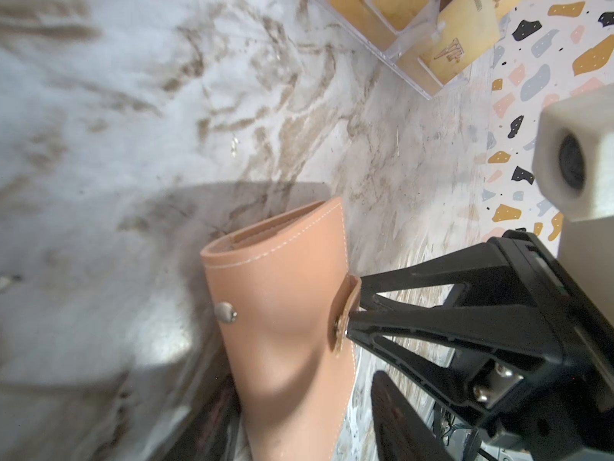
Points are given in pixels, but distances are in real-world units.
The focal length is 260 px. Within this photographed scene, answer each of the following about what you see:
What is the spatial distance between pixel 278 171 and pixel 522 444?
0.512 feet

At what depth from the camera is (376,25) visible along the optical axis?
5.27 inches

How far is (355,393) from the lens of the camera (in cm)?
17.2

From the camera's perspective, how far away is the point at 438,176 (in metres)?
0.283

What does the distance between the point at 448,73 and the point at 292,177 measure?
178 mm

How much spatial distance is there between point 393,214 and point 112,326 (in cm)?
17.8

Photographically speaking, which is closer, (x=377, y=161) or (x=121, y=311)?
(x=121, y=311)

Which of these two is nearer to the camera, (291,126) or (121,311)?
(121,311)

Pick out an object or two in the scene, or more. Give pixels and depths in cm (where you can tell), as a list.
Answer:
- clear tiered stand [407, 60]
- round stud [226, 312]: 6.8 cm

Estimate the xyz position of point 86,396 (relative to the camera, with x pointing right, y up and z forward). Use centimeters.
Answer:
(-5.4, -3.8, 6.2)

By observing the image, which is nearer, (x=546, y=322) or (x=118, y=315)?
(x=118, y=315)

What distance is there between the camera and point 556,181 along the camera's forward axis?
3.61 inches

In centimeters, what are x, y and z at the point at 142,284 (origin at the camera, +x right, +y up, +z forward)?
(-4.5, -1.4, 7.0)

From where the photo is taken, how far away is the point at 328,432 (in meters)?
0.122

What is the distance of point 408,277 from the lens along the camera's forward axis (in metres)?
0.142

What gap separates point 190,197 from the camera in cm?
7.8

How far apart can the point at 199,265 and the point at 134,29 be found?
0.060 metres

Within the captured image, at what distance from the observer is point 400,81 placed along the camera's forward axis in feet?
0.620
